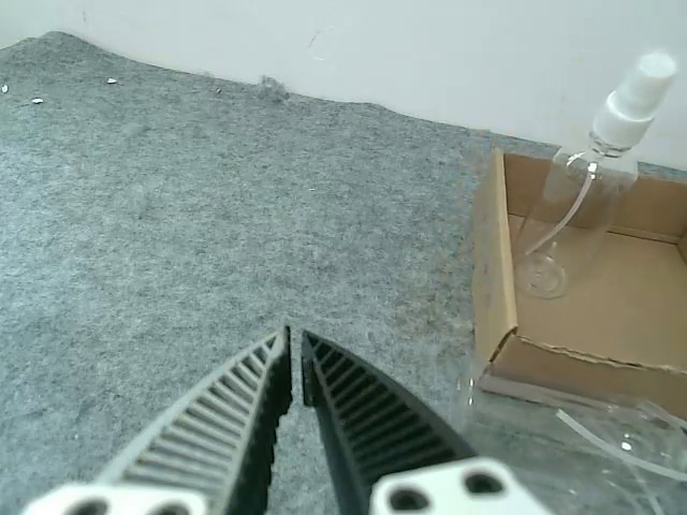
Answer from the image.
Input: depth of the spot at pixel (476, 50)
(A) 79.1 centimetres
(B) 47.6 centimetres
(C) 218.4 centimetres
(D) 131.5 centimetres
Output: (B) 47.6 centimetres
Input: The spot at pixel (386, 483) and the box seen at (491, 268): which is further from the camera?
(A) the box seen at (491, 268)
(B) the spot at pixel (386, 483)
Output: (A) the box seen at (491, 268)
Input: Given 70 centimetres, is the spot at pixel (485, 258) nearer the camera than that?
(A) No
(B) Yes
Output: (B) Yes
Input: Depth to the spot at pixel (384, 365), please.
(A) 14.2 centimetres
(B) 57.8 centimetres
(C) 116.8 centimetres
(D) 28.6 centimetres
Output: (D) 28.6 centimetres
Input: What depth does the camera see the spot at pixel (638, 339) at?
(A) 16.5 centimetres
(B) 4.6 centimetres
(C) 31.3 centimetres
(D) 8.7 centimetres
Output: (C) 31.3 centimetres
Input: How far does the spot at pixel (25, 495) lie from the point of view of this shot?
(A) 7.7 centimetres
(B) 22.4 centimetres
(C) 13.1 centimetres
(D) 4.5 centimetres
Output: (B) 22.4 centimetres
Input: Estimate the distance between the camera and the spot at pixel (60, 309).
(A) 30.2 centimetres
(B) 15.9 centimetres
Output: (A) 30.2 centimetres
